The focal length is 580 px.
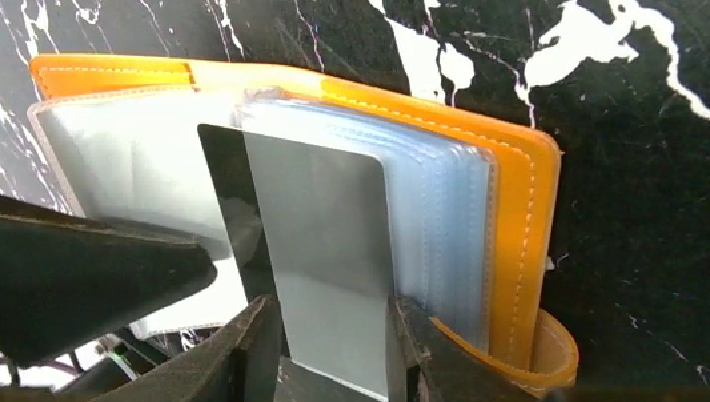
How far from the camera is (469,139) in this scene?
0.111 metres

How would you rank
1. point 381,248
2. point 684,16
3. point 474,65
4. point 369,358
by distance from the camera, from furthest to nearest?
point 369,358 > point 381,248 > point 474,65 > point 684,16

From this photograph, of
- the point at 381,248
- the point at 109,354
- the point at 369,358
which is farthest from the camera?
the point at 109,354

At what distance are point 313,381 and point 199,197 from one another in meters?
0.099

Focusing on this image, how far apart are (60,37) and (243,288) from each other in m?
0.134

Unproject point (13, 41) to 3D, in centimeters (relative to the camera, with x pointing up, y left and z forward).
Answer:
(7.4, 15.9, 27.4)

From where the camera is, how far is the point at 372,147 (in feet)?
0.405

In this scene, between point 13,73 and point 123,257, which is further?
point 13,73

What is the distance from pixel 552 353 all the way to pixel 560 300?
0.040ft

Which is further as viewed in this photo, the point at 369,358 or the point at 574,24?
the point at 369,358

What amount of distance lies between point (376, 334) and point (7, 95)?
0.274 metres

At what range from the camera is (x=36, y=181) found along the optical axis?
0.376 metres

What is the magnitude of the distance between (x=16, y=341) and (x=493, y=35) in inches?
6.73

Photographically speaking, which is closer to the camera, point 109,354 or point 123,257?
point 123,257

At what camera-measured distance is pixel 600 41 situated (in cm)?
9.1

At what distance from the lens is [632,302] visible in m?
0.108

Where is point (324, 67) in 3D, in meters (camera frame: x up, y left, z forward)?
(0.031, 0.007, 0.136)

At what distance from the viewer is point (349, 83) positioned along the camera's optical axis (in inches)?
5.15

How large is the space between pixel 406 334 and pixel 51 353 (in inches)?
5.34

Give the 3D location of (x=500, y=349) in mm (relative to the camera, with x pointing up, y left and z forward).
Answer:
(-34, -33, 130)

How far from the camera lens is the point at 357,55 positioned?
5.01 inches

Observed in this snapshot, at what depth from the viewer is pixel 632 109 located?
9.2 centimetres

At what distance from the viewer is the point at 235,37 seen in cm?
15.5
